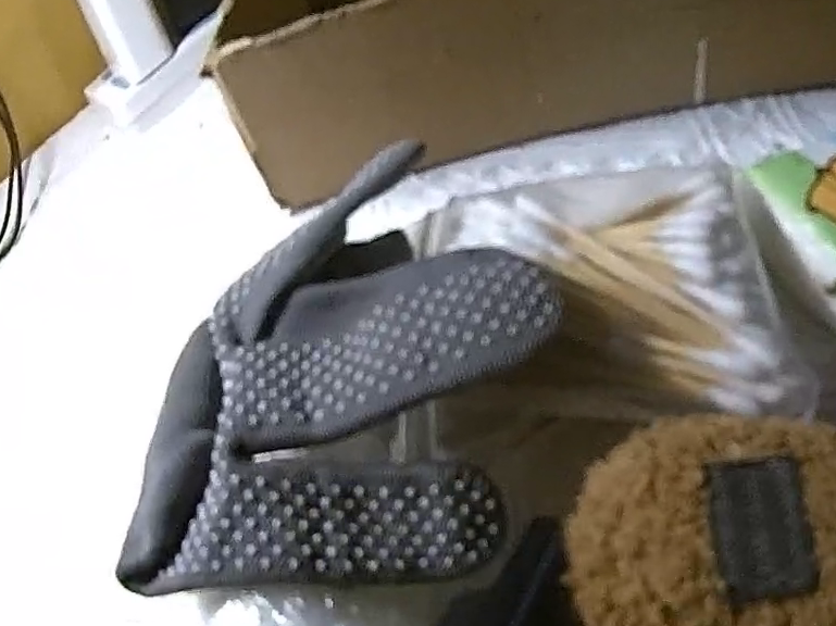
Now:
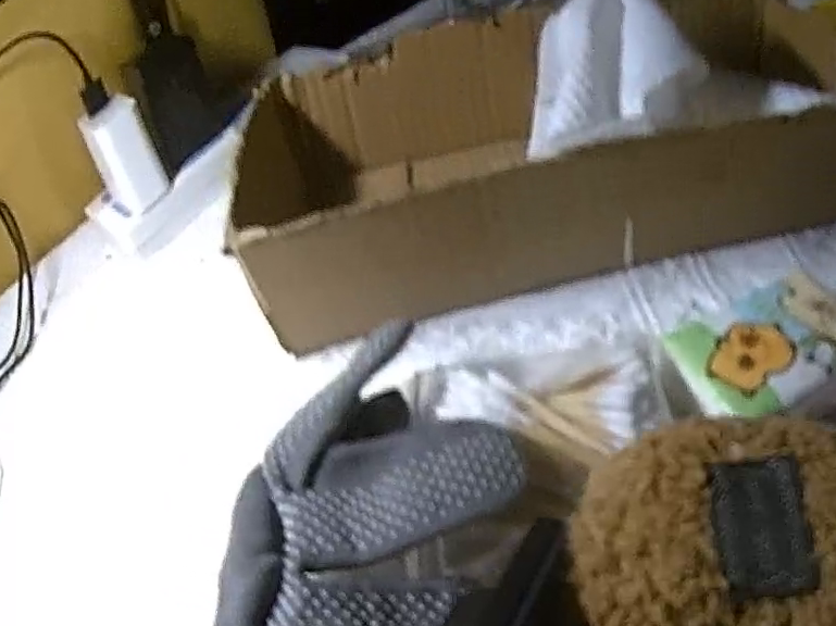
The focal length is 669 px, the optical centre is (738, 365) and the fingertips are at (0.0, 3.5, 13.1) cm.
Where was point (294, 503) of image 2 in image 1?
[239, 359]
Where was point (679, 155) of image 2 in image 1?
out of view
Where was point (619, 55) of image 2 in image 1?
out of view
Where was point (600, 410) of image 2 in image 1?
[666, 243]
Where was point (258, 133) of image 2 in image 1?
out of view
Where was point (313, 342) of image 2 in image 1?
[311, 195]
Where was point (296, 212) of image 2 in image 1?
[290, 21]
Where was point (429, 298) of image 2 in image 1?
[452, 128]
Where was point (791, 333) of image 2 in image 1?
out of view
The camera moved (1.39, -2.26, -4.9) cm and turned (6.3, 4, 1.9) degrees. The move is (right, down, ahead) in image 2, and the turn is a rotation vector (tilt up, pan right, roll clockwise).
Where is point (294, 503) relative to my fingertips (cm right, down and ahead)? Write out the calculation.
Match in image 1: (239, 359)
Lens distortion: noticeable, but triangulation still works here
Corrected for the turn = (239, 359) rotated by (-6.3, -4, -1.9) degrees = (160, 453)
Disparity in x = 160 - 294 = -134 px
Pixels from centre = 160 - 738 = -578 px
Depth = (focal length · move right - pixels from centre · move ahead) / disparity = (669 · 1.39 - (-578) · (-4.9)) / (-134) = (929.91 - 2832.2) / (-134) = -1902.29 / (-134) = 14.2 cm
Right of the camera ≈ -11.5 cm
Down from the camera ≈ 3.6 cm
Offset = (right, down, depth) - fingertips = (-11.5, 3.6, 14.2) - (0.0, 3.5, 13.1) = (-11.5, 0.1, 1.1) cm
Between the fingers? no
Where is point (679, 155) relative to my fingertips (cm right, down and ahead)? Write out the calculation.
Match in image 1: out of view, so can't triangulate
Depth ≈ 22.4 cm
Right of the camera ≈ -2.0 cm
Down from the camera ≈ -7.3 cm
Offset = (right, down, depth) - fingertips = (-2.0, -7.3, 22.4) - (0.0, 3.5, 13.1) = (-2.0, -10.8, 9.3) cm
Between the fingers? no
